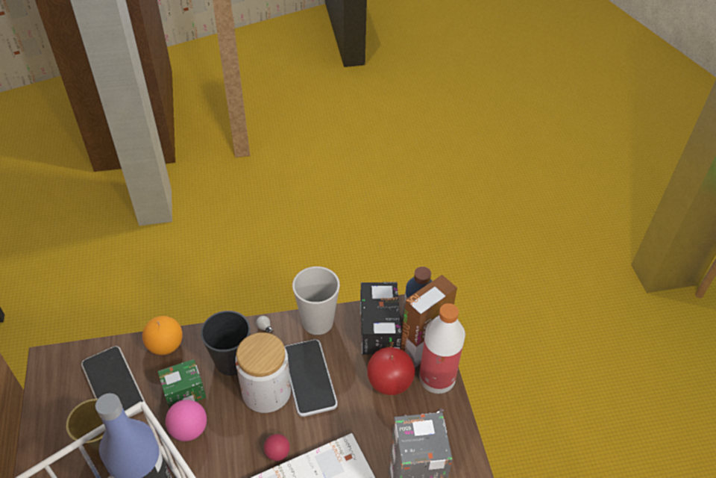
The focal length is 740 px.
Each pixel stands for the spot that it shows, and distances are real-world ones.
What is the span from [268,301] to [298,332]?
1230 millimetres

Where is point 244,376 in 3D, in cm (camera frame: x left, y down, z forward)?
(18.5, 22.2, 120.4)

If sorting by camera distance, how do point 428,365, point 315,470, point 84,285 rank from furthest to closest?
point 84,285 > point 428,365 > point 315,470

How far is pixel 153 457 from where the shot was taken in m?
1.046

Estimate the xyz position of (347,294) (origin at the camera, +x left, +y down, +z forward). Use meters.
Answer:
(0.036, 0.197, 2.631)

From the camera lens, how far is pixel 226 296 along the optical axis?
2.619 meters

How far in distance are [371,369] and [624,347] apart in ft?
4.962

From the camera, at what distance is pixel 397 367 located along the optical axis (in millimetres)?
1261

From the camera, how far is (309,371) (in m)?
1.329

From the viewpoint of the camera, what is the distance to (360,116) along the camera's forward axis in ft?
10.783

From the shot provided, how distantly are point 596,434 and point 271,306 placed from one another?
3.741 feet

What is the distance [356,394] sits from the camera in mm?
1309

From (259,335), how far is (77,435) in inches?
12.82

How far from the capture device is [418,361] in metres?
1.337

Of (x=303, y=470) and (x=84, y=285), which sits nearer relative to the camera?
(x=303, y=470)

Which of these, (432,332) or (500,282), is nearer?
(432,332)

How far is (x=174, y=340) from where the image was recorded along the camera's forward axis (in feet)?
4.350

